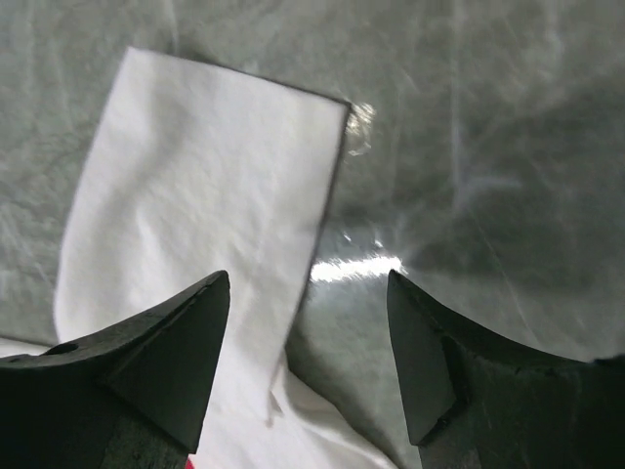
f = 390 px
estimated depth of the spot at pixel (168,160): 184 millimeters
est. distance the spot at pixel (109,199) to the spot at pixel (125,230): 18 millimeters
farther item, the spot at pixel (594,62) vs the spot at pixel (109,199): the spot at pixel (109,199)
the spot at pixel (518,351) z distance from camera: 74 millimeters
more distant of the spot at pixel (125,230) / the spot at pixel (523,123): the spot at pixel (125,230)
depth of the spot at pixel (461,365): 70 millimeters
the spot at pixel (461,365) → the spot at pixel (518,351) length: 14 millimeters
